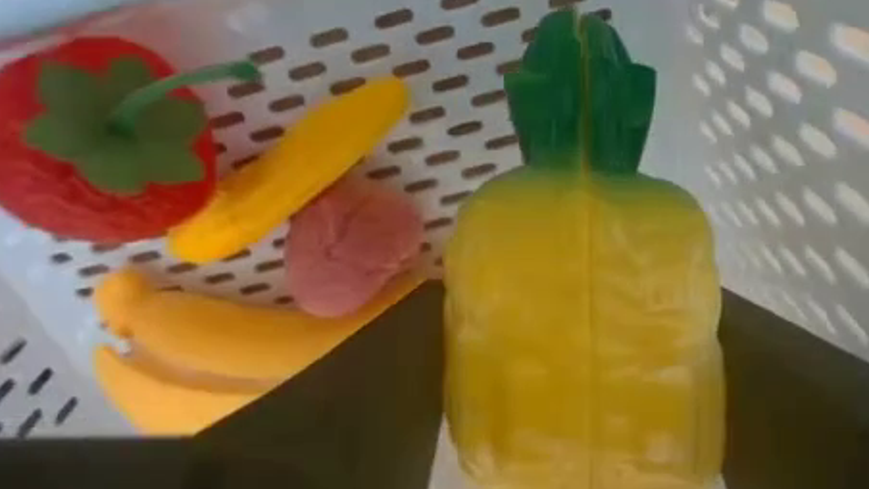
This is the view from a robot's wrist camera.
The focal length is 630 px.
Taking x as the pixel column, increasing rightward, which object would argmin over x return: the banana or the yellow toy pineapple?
the banana
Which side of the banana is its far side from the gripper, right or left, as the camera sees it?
left
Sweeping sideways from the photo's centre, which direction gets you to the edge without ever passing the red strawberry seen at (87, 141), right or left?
right
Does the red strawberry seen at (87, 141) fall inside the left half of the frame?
yes
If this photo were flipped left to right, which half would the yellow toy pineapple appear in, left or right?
left
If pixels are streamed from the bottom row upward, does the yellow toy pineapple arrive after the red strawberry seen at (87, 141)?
no
